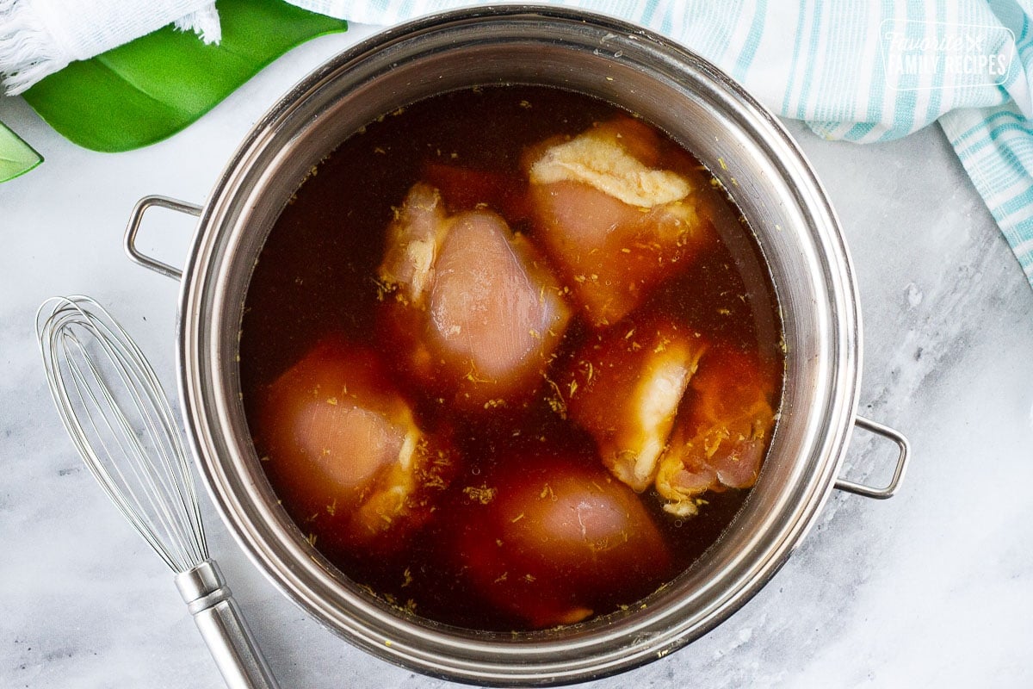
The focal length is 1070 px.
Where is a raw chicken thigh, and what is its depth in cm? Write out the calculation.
Pixel: (470, 300)
Opposite edges: (408, 196), (528, 390)
Apparent size = sqrt((528 - 408)**2 + (390 - 196)**2) = 228 px
Actual size ~ 9.6 cm
Distance from the camera = focal length * actual size / apparent size = 1070 * 9.6 / 228 = 45.1 cm
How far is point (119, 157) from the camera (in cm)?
49.0
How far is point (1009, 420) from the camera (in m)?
0.521
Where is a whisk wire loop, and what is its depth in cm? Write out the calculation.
Pixel: (120, 425)
Opposite edges: (57, 299), (193, 565)
Apparent size = sqrt((193 - 57)**2 + (565 - 299)**2) = 299 px
Actual size ~ 13.8 cm
Distance from the camera = focal length * actual size / apparent size = 1070 * 13.8 / 299 = 49.4 cm
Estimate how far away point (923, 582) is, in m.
0.519
